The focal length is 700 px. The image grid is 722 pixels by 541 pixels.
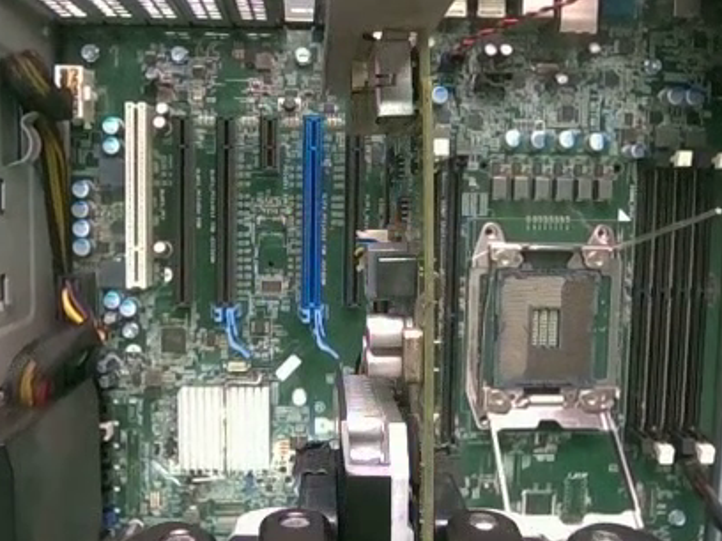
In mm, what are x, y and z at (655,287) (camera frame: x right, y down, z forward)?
(145, 8, 348)

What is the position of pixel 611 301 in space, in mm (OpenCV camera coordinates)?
(124, 15, 351)

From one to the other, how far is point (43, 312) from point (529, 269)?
231 mm

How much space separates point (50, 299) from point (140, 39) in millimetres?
130

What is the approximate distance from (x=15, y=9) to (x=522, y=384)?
0.284 m

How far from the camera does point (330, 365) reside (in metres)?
0.342

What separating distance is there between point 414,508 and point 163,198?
242 millimetres

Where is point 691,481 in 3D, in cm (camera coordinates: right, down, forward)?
(16.3, 10.4, 34.9)

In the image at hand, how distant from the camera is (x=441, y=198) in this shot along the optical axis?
0.339m

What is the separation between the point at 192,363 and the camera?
1.104 feet

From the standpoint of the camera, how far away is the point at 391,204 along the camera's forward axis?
1.114ft

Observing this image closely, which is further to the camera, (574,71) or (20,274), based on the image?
(574,71)

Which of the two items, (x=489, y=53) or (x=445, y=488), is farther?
(x=489, y=53)

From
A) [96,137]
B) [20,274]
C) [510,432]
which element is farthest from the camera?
[510,432]

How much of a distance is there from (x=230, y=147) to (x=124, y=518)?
190mm

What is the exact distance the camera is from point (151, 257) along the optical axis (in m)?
0.326

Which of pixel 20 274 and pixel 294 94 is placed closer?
pixel 20 274

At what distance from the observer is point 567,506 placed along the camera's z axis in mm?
360

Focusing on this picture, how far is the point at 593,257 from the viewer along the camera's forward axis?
1.128 feet

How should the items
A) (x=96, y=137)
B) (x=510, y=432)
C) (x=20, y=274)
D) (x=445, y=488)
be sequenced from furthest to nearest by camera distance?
(x=510, y=432)
(x=96, y=137)
(x=20, y=274)
(x=445, y=488)

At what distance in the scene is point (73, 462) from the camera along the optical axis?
28.2 centimetres

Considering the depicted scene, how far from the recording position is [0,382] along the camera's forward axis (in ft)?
0.881

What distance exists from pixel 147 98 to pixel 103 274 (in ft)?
0.284
